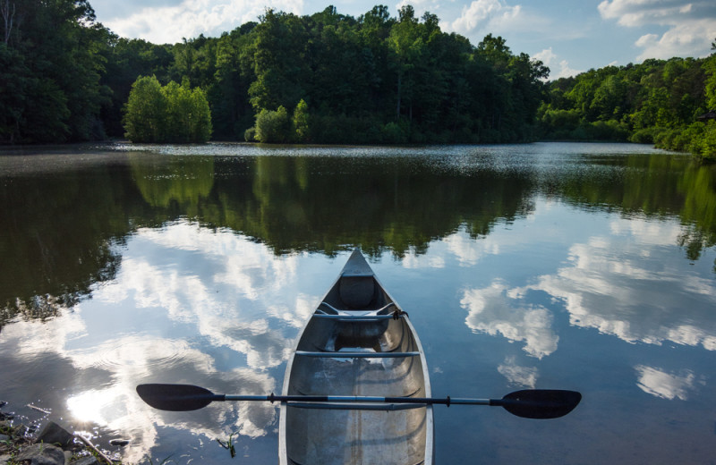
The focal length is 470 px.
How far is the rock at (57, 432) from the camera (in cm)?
428.9
